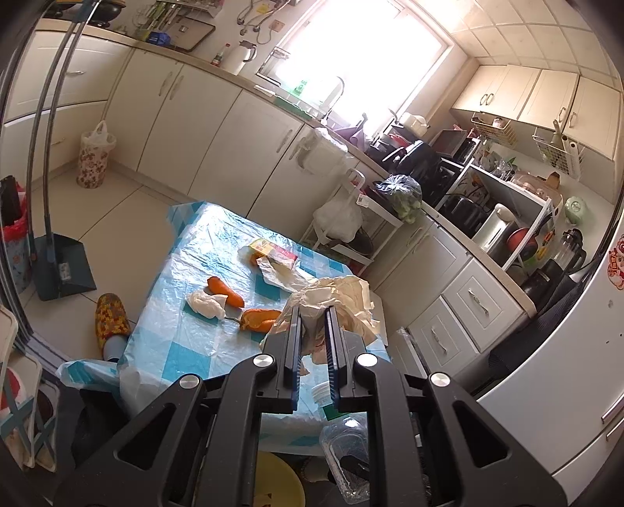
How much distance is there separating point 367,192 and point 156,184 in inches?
46.36

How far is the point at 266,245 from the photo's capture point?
54.5cm

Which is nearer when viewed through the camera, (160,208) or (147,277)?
(147,277)

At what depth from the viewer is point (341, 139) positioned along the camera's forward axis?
115.1 cm

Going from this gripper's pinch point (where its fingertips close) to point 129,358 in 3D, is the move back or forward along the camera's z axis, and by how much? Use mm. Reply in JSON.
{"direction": "forward", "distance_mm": 64}

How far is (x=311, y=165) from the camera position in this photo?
1.119 meters

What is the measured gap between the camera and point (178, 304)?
0.302 meters

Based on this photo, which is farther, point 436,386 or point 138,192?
point 138,192

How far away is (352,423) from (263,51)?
1.906 meters

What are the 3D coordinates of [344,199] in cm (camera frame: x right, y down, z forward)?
(16.5, -26.3, 113.6)

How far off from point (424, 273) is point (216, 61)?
1815 mm

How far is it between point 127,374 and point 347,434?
24.6cm

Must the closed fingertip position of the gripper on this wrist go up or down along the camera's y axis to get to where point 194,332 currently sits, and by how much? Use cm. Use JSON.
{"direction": "down", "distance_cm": 7.2}

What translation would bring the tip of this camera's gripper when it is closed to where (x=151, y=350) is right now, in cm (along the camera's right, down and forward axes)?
(-18.7, 7.9, 9.1)

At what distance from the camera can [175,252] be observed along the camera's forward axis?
0.375 metres

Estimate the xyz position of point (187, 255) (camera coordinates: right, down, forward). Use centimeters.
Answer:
(-22.0, 0.4, 38.9)

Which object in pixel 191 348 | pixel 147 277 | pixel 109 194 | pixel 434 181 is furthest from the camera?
pixel 434 181

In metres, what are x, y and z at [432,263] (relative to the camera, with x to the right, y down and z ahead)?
(0.575, 0.047, 1.029)

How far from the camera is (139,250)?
0.823 meters

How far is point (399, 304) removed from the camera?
3.629 feet

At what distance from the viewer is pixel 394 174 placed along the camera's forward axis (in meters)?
1.332

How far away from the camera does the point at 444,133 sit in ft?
4.935

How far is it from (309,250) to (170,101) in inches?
42.18

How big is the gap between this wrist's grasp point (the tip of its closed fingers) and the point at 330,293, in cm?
1.7

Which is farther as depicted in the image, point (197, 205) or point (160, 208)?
point (160, 208)

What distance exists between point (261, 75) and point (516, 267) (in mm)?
2000

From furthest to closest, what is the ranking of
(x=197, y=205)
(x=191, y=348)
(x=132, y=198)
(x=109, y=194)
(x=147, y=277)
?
(x=132, y=198) → (x=109, y=194) → (x=147, y=277) → (x=197, y=205) → (x=191, y=348)
